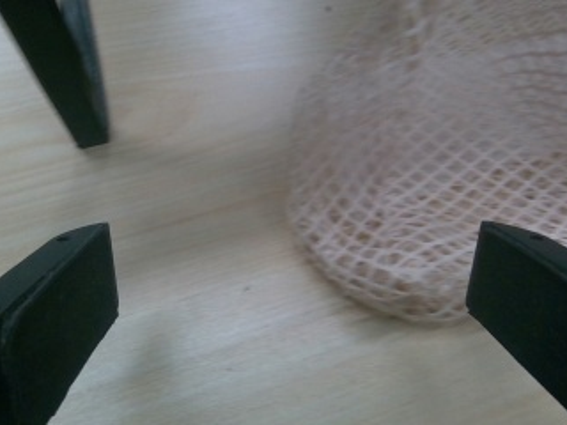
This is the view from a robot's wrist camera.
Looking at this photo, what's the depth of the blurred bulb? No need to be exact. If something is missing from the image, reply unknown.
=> unknown
The stand leg — depth? No need to be exact. If something is missing from the image, reply unknown.
=> Its depth is about 4in.
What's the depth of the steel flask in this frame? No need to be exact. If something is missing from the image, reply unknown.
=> unknown
